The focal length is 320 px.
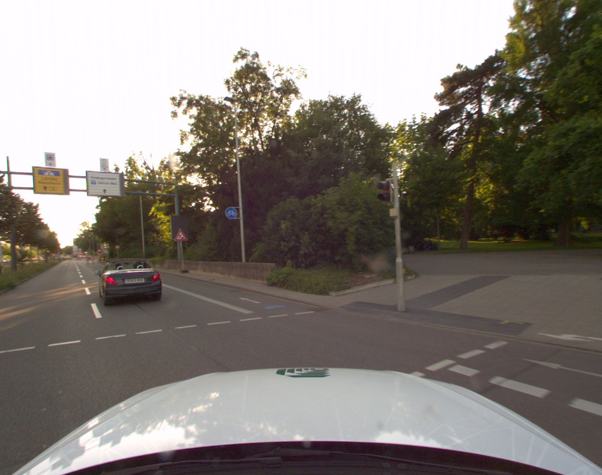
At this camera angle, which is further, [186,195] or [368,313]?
[186,195]

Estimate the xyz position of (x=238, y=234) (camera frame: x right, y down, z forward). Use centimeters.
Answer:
(-348, -16, 1780)

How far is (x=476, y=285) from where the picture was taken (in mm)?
10172

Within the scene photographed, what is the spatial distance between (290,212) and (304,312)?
622cm

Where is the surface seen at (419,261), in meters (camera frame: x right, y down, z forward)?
(7.79, 1.54, 21.21)

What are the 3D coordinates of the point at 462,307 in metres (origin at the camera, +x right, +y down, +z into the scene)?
(3.77, 1.62, 7.48)

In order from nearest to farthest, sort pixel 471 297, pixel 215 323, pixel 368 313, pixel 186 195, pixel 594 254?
1. pixel 215 323
2. pixel 368 313
3. pixel 471 297
4. pixel 594 254
5. pixel 186 195

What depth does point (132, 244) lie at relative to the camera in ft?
154

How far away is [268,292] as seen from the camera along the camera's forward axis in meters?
11.3

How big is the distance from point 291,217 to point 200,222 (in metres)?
15.3

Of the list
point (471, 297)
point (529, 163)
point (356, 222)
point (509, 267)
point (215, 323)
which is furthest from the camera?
point (529, 163)

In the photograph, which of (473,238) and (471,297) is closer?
(471,297)

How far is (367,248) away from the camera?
13078 mm

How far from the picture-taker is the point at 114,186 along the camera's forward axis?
22577 millimetres

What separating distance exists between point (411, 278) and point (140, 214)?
3575 cm

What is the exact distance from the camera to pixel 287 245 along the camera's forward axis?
1289 cm

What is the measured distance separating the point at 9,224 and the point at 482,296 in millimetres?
30186

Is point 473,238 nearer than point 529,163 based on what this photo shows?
No

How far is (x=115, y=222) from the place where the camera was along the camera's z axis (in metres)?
50.1

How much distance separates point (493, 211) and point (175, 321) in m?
52.1

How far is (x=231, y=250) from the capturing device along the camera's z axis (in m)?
18.7

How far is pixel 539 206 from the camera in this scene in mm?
19358

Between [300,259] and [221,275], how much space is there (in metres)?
6.05
